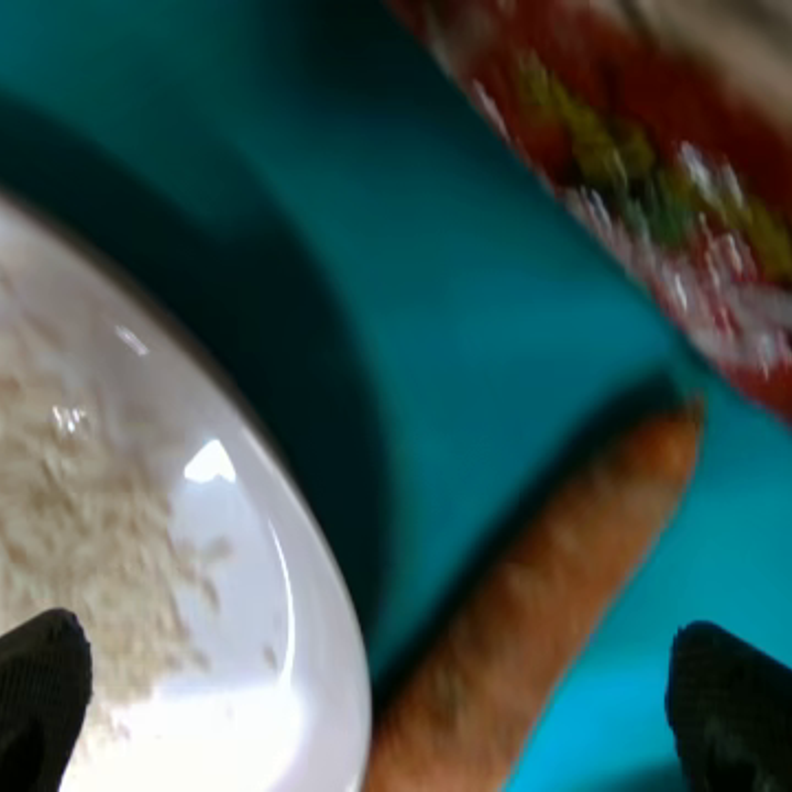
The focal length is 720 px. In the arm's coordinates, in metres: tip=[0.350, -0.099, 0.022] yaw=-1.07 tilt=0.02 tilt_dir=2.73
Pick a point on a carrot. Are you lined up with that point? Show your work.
Carrot: pixel (454, 729)
Going straight down, the gripper lands at: (376, 535)
Gap right in the image ~ 0.013 m
Gap up in the image ~ -0.026 m
Image right, in the arm's axes = (cos(yaw), sin(yaw)) = (cos(-1.07), sin(-1.07)) = (0.480, -0.877)
Image up, in the arm's axes = (-sin(yaw), cos(yaw)) = (0.877, 0.480)
Move = gap right * image right + gap up * image up = 0.013 * (0.480, -0.877) + (-0.026) * (0.877, 0.480) = (-0.017, -0.024) m
Target = tip + move = (0.350, -0.099) + (-0.017, -0.024) = (0.333, -0.123) m
Distance to move = sqrt((-0.017)**2 + (-0.024)**2) = 0.029 m
Lined up (within 0.02 m)? 0.029 >= 0.02, so no
